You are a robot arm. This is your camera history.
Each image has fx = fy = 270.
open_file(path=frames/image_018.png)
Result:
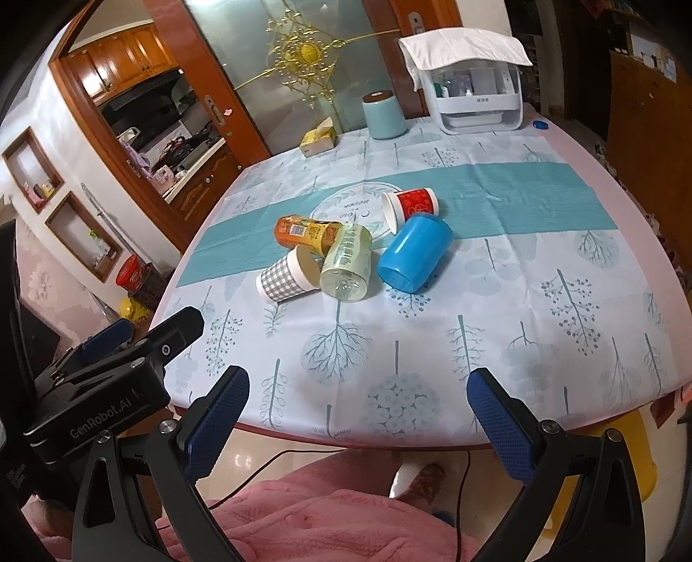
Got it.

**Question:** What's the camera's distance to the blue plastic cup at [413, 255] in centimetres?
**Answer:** 33.3 cm.

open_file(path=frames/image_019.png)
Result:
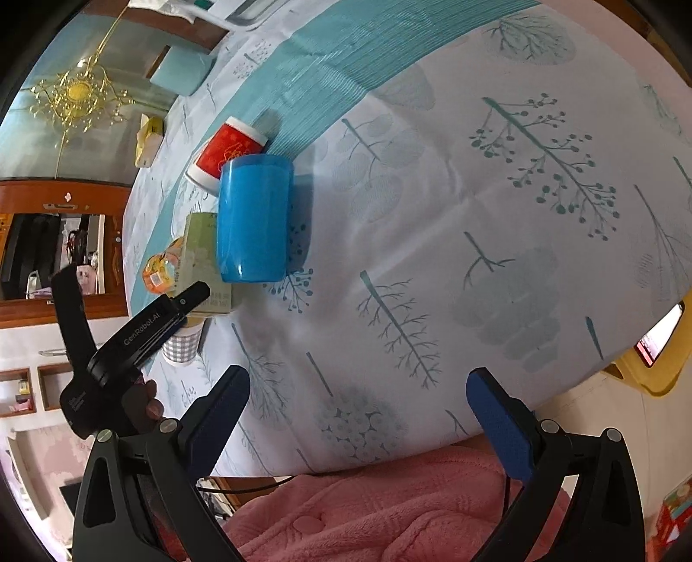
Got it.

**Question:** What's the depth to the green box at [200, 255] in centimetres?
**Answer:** 23.6 cm.

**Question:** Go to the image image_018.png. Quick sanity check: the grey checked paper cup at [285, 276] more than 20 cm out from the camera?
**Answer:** Yes.

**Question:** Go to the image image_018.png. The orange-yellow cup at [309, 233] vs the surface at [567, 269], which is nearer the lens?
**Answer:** The surface at [567, 269].

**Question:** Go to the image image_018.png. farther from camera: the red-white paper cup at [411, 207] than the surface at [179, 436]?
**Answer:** Yes.

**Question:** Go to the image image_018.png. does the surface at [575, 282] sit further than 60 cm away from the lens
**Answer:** No.

